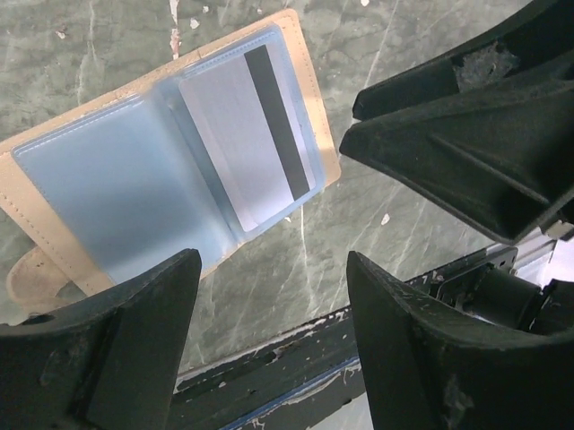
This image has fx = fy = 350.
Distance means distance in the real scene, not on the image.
* **the point at (x=58, y=114)–the point at (x=281, y=176) distance:** 11 cm
* **farther of the point at (x=281, y=176) and the point at (x=167, y=85):** the point at (x=281, y=176)
* **the point at (x=134, y=193) distance from viewpoint:** 16 cm
* **depth at the point at (x=87, y=307):** 8 cm
